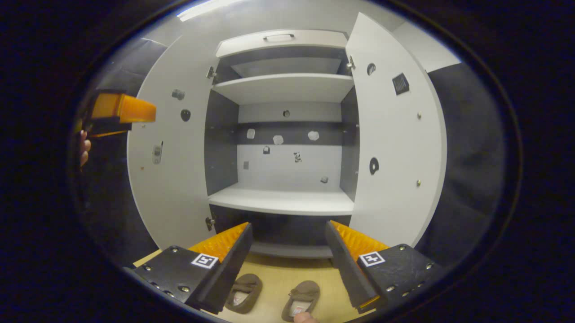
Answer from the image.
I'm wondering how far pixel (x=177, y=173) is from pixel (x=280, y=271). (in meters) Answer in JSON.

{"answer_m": 0.525}

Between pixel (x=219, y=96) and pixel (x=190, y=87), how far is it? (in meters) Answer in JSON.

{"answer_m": 0.193}

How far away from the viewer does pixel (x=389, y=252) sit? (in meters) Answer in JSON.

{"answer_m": 0.061}

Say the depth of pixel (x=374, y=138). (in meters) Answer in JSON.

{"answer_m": 0.280}

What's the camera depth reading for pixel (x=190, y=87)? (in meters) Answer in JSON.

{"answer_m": 0.296}

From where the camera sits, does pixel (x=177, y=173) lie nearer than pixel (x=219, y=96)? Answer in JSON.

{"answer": true}

